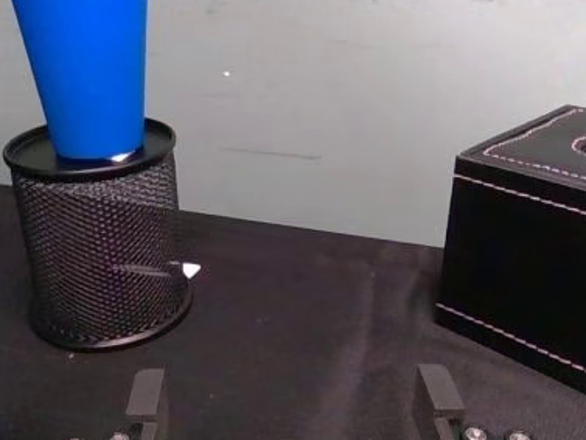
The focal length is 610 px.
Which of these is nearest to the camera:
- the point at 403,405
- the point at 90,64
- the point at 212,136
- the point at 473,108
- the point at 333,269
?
the point at 90,64

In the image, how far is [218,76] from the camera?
70.4 cm

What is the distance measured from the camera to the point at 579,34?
57.5 cm

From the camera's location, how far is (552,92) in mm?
605

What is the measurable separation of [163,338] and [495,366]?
0.543ft

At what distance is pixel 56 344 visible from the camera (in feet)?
1.011

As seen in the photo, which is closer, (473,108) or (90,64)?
(90,64)

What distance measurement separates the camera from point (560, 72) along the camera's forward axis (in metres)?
0.595

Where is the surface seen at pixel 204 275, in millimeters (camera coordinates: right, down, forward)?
(-55, 34, 376)

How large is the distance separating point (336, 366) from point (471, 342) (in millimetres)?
73

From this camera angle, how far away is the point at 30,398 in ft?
0.905

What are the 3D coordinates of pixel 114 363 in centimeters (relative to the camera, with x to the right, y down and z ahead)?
(-8.9, 7.1, 30.0)

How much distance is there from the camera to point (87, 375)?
0.291 m

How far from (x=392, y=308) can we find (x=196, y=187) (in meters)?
0.479

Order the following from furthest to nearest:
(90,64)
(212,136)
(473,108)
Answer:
(212,136) → (473,108) → (90,64)

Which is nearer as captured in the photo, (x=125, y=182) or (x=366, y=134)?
(x=125, y=182)

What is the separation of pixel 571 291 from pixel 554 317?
1.7 centimetres

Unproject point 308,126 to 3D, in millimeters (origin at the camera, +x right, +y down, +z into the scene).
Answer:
(17, -107, 698)

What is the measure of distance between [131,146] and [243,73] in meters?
0.426

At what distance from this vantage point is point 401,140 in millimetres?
673

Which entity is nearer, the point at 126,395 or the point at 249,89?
the point at 126,395

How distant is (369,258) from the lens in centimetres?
40.0

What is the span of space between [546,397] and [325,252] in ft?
0.528
